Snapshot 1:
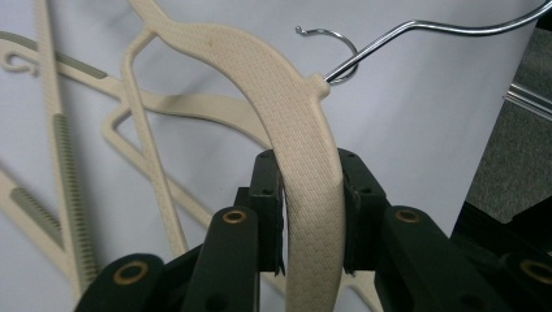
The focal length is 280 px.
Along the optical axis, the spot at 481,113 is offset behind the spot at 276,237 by 10 centimeters.
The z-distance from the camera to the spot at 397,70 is 18 centimeters.
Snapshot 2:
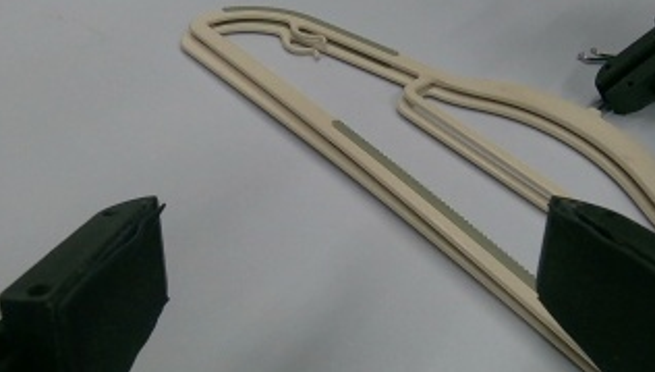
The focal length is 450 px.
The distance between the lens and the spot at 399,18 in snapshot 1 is 21 centimeters.
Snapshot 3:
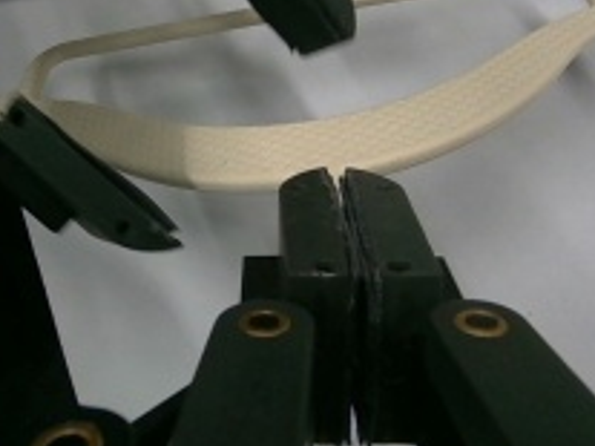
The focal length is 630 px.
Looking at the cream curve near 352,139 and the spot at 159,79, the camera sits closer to the cream curve near 352,139.
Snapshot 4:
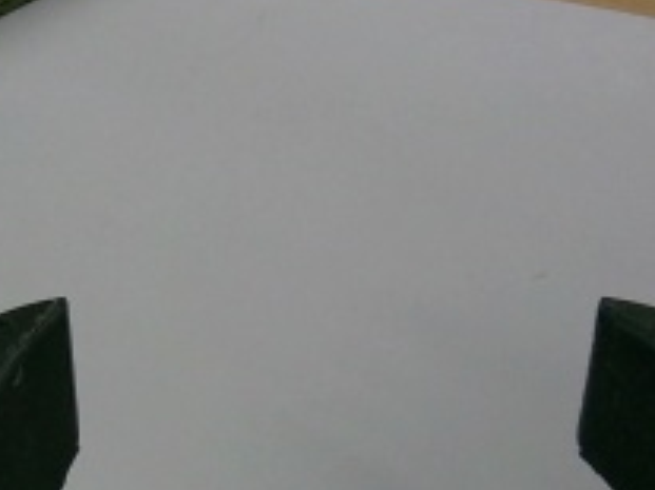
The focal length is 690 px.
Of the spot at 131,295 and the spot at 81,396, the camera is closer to the spot at 81,396.
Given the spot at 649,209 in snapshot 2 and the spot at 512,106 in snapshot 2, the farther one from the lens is the spot at 512,106 in snapshot 2.
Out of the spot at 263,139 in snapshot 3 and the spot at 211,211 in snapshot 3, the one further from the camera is the spot at 211,211 in snapshot 3.
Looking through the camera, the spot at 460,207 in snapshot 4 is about 29 centimeters away.
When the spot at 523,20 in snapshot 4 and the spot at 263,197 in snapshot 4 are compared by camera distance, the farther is the spot at 523,20 in snapshot 4.
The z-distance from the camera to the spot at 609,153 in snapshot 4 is 32 centimeters.
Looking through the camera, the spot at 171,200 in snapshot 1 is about 14 centimeters away.
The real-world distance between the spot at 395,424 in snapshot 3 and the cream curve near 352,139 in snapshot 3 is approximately 5 centimeters.
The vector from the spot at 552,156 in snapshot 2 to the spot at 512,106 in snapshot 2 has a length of 4 centimeters.
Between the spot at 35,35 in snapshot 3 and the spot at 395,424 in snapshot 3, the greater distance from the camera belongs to the spot at 35,35 in snapshot 3.
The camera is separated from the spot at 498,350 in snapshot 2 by 16 centimeters.
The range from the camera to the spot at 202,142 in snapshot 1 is 16 centimeters.
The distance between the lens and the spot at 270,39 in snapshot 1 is 19 centimeters.
